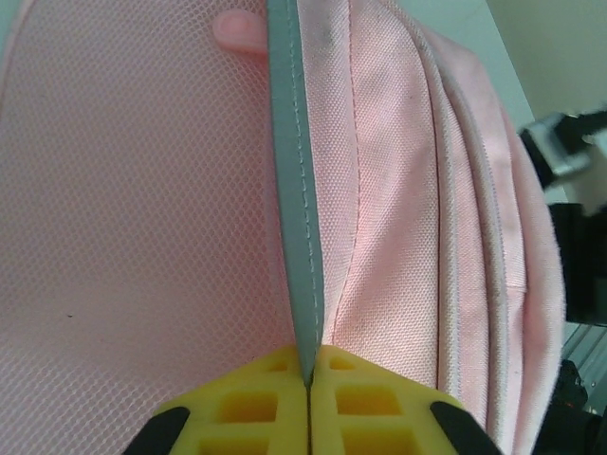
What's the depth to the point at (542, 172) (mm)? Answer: Approx. 242 millimetres.
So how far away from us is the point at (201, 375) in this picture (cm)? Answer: Approx. 10.9 centimetres.
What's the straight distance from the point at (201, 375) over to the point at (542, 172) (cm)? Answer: Approx. 24.2 centimetres.
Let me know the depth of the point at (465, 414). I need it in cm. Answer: Approx. 6.0 centimetres.
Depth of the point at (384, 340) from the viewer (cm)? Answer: Approx. 11.0 centimetres.
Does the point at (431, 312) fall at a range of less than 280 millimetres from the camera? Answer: Yes.
